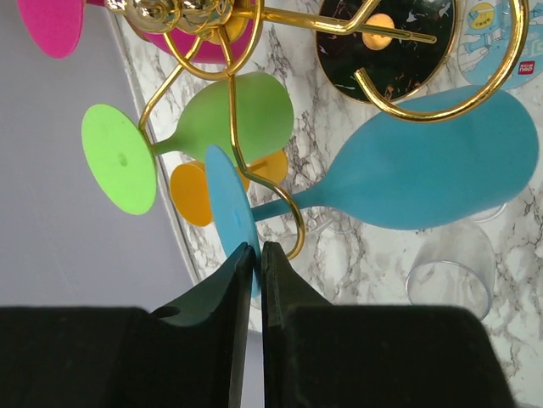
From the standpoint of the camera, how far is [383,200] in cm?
16.1

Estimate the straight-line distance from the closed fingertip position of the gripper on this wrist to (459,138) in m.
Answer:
0.109

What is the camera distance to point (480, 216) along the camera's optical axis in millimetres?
388

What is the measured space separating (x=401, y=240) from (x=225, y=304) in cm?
42.0

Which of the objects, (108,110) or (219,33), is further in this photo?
(108,110)

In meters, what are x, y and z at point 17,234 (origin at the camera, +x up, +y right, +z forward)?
(-0.041, -0.411, 0.525)

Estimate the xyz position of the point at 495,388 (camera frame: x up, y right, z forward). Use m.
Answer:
(-0.016, 0.020, 0.029)

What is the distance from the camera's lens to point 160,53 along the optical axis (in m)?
0.581

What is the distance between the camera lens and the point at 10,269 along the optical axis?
518 millimetres

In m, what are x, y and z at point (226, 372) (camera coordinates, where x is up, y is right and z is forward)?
(-0.038, -0.011, 0.077)

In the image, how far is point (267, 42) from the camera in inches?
18.17

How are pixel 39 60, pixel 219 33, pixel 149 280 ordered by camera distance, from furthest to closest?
pixel 149 280 → pixel 39 60 → pixel 219 33

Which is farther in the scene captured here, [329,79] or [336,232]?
[336,232]

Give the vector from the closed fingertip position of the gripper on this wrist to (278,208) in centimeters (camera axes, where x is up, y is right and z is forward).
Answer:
(1.8, 0.9, 1.1)

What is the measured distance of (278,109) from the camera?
1.000 feet

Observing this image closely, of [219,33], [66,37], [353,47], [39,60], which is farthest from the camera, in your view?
[39,60]

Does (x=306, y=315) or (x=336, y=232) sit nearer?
(x=306, y=315)

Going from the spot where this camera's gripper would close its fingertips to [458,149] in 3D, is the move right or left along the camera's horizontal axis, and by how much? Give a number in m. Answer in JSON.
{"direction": "right", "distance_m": 0.094}

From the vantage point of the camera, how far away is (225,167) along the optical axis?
0.497 feet

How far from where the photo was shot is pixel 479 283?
9.01 inches

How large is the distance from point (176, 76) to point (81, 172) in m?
0.516

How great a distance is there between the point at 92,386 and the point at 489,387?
0.035 m

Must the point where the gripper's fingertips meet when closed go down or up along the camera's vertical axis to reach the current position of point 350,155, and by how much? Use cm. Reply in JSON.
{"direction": "up", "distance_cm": 4.6}

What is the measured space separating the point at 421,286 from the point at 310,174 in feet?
0.936

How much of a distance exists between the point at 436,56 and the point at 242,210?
30.9cm

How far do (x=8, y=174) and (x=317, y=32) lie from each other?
1.671 ft

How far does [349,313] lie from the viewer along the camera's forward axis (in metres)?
0.034
